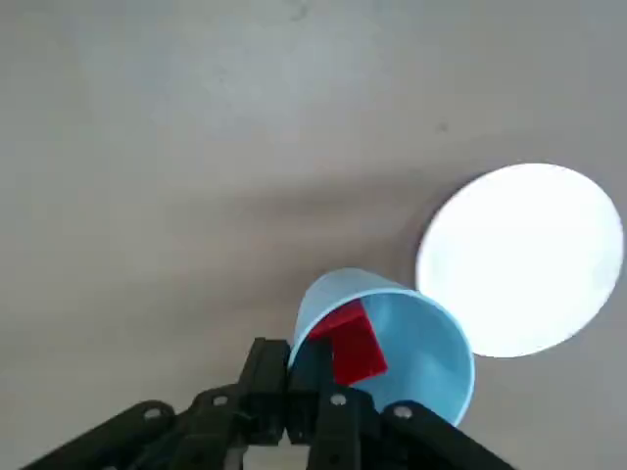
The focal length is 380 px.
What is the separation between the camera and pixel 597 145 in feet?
1.063

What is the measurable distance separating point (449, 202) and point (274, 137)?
0.513 feet

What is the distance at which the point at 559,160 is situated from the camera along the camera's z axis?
1.072ft

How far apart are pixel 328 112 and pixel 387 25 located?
7.9cm

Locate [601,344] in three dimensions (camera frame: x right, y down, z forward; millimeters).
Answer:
(288, 107, 380)

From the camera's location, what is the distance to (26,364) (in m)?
0.368

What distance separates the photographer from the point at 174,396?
38.3 cm

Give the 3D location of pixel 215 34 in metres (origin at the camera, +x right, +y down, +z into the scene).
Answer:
(-0.079, -0.159, 0.292)

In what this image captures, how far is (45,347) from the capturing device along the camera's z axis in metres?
0.363

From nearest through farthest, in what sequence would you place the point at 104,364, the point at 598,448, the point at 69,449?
the point at 69,449, the point at 104,364, the point at 598,448

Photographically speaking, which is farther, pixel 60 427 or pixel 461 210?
pixel 60 427

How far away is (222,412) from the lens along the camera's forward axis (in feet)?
0.323

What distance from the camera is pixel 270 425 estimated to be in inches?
4.38

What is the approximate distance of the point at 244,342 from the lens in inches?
14.48

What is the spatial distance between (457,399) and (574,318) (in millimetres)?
281

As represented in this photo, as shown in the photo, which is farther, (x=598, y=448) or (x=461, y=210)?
(x=598, y=448)

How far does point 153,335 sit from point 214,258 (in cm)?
10.1
